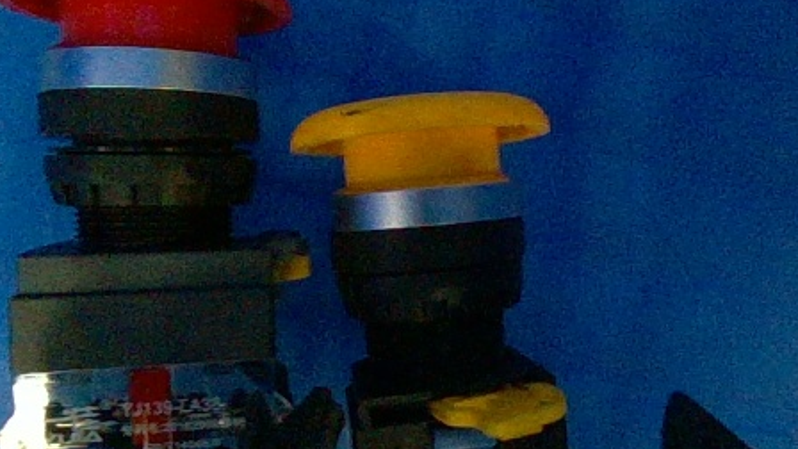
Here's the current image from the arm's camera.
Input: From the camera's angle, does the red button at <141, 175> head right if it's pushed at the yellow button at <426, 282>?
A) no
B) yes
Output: B)
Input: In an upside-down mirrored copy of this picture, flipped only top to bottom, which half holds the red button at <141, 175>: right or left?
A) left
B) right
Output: A)
